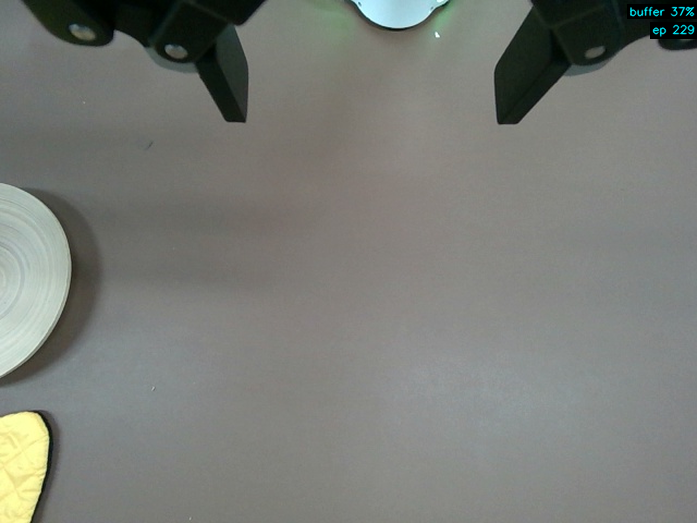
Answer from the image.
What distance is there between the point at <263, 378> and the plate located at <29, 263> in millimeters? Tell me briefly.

My estimate is 384 mm.

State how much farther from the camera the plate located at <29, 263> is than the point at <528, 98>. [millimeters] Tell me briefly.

About 488 mm further away.

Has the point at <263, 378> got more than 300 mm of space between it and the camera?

yes

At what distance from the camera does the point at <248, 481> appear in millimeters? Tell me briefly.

I'd estimate 577 mm.

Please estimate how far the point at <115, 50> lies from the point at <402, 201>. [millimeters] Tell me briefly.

About 551 mm apart.

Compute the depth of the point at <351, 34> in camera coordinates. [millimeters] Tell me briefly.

It's about 728 mm away.

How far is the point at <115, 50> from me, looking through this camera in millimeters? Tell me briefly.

I'd estimate 714 mm.

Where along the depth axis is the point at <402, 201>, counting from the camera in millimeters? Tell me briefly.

The camera is 665 mm from the point at <402, 201>.

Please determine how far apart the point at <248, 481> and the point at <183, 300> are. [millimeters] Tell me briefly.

About 272 mm apart.

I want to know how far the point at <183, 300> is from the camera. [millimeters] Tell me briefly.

628 mm, roughly.

